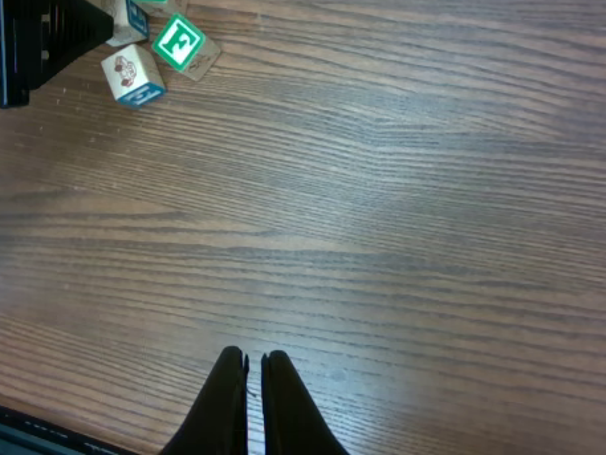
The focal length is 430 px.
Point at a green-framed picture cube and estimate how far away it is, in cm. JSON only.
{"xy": [184, 48], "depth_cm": 29.2}
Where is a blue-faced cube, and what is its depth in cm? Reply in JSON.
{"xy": [131, 72], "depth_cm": 30.2}
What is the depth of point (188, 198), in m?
0.330
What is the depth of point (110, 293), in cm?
35.0
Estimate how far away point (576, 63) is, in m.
0.264
